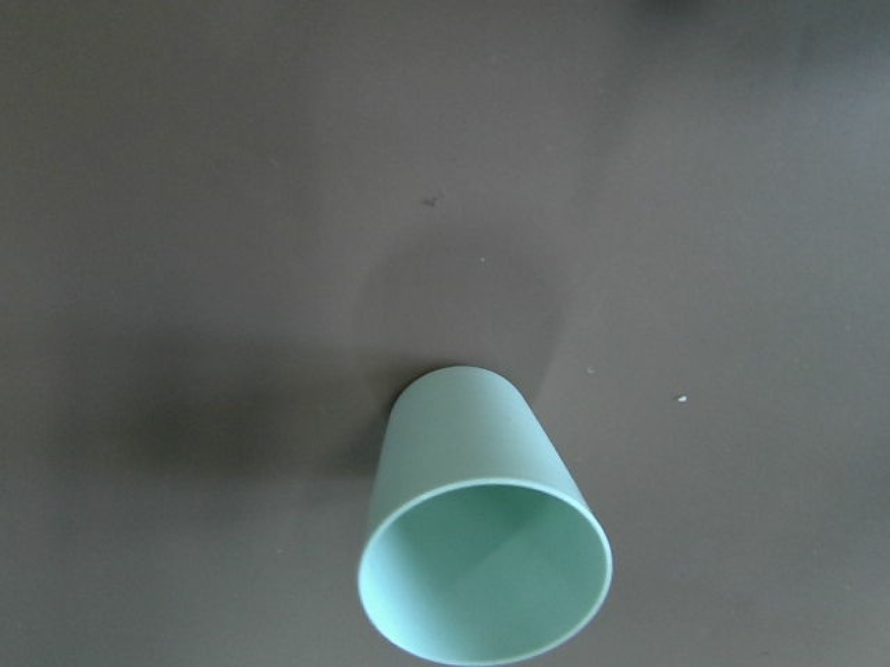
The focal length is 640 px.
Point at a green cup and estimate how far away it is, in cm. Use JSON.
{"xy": [480, 556], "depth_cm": 23.5}
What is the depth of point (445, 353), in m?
0.249
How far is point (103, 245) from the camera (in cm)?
21.9
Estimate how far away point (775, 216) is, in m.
0.235
